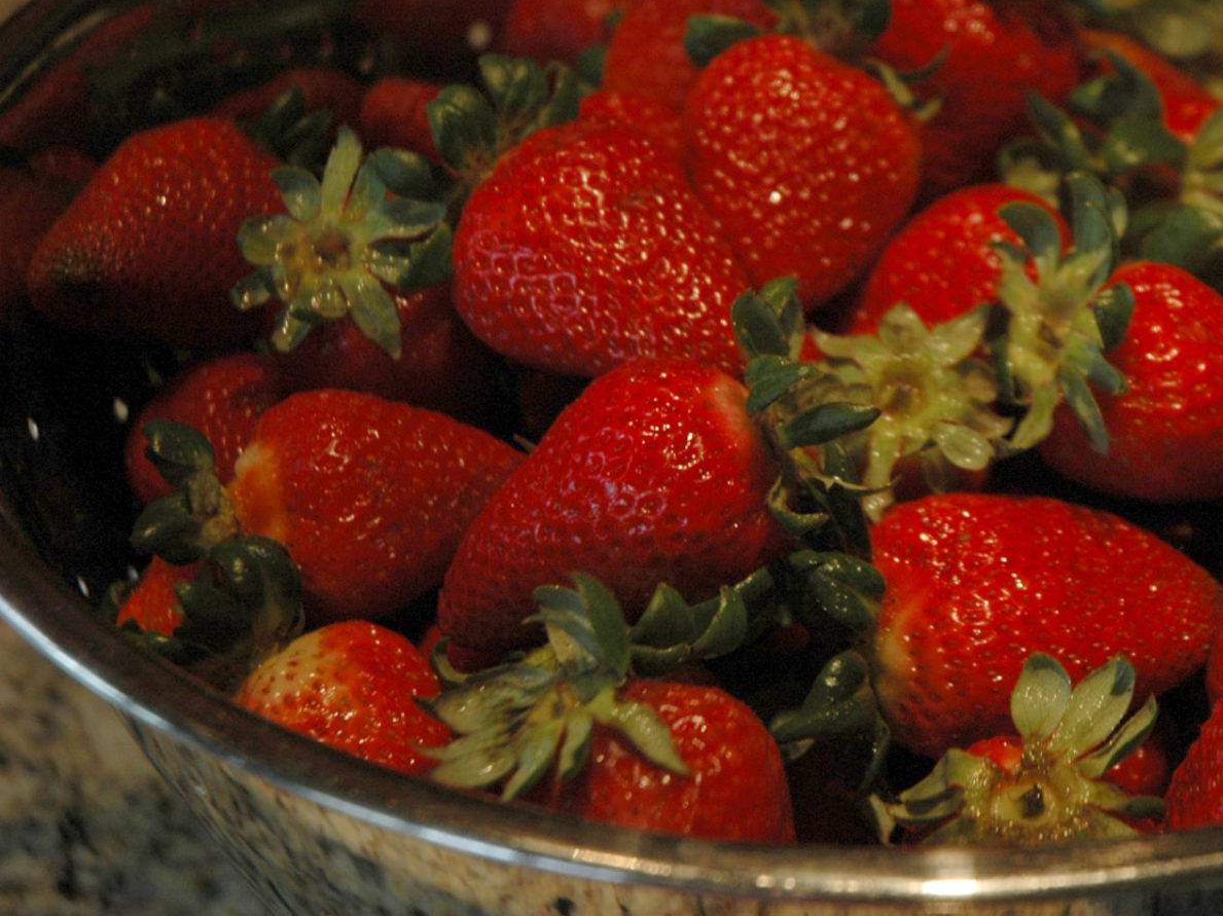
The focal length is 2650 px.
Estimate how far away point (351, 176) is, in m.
0.360
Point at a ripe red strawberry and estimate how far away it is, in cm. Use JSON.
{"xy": [336, 498], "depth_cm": 34.0}
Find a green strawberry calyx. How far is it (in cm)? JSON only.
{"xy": [581, 685], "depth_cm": 30.3}
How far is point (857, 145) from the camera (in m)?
0.365
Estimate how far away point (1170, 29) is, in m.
0.440
